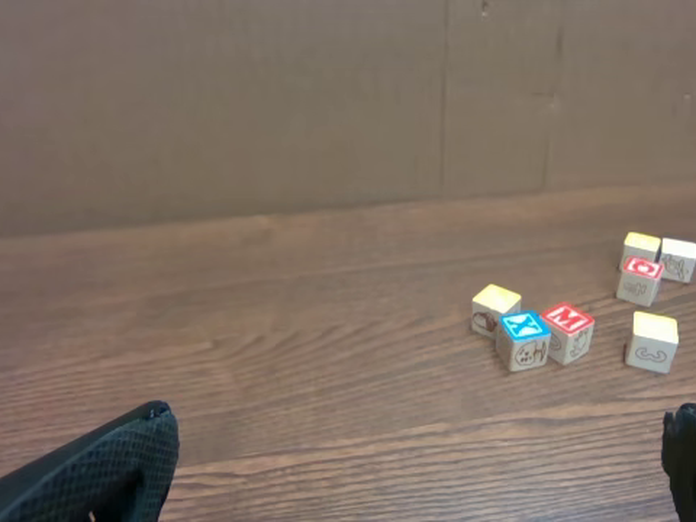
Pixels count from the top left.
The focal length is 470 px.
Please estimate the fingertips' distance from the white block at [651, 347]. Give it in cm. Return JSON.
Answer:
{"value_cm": 29.7}
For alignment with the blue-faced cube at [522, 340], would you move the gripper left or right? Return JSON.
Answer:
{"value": "right"}
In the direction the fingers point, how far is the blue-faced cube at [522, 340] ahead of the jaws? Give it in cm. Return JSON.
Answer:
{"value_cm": 20.6}
